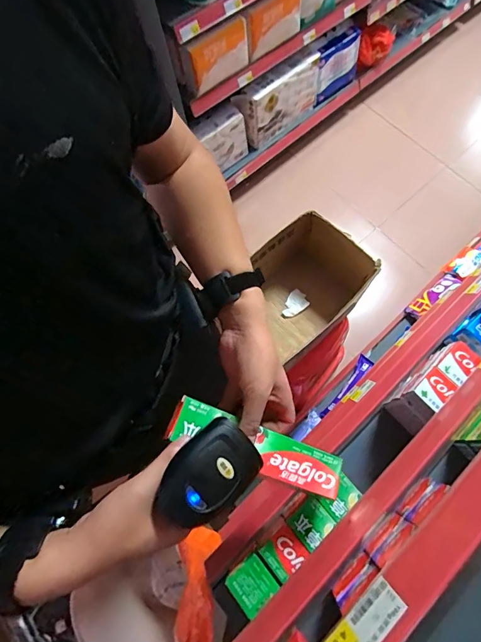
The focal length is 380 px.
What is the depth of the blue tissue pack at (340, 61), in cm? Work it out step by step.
Edge pixels: (355, 26), (315, 105)
Real size ≈ 39.0 cm
Apparent size = √((355 - 315)² + (105 - 26)²) = 89 px
Depth = focal length × real size / apparent size = 380 × 39.0 / 89 = 166.5 cm
